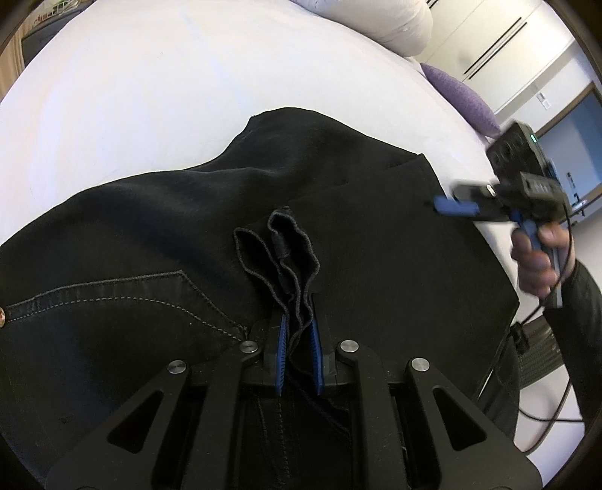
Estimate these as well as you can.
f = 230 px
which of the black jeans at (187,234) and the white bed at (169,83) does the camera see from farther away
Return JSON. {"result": "white bed"}
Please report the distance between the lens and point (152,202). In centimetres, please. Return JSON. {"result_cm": 10.4}
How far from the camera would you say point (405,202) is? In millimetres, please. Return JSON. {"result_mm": 195}
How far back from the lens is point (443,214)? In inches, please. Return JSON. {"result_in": 8.3}
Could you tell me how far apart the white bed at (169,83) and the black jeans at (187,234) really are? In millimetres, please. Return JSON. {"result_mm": 182}
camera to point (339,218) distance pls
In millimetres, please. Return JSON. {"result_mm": 154}
